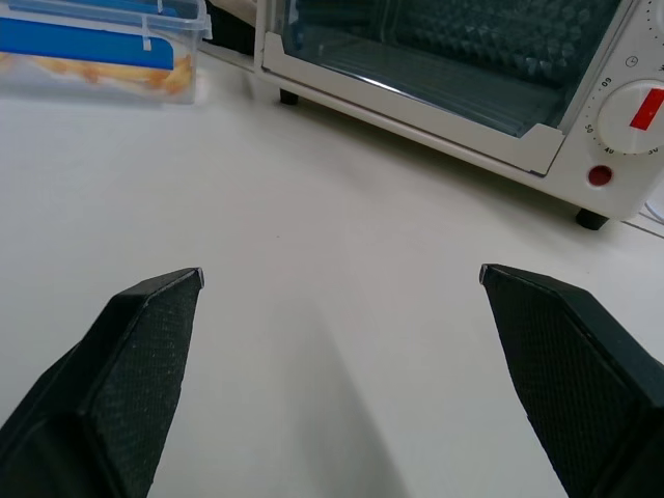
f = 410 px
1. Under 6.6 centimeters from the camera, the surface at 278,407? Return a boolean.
false
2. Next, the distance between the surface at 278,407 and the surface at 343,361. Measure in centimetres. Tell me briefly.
~3.3 centimeters
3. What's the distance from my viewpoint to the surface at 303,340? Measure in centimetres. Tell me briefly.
Close to 17.0 centimeters.
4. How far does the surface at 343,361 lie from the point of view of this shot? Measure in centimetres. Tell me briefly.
Maybe 16.4 centimeters.
